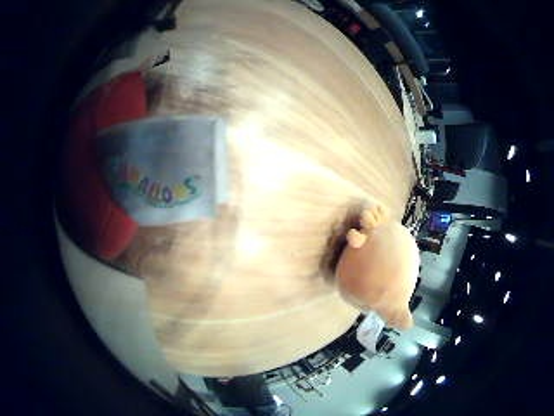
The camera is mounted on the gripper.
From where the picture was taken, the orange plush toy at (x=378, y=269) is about 8.7 centimeters away.
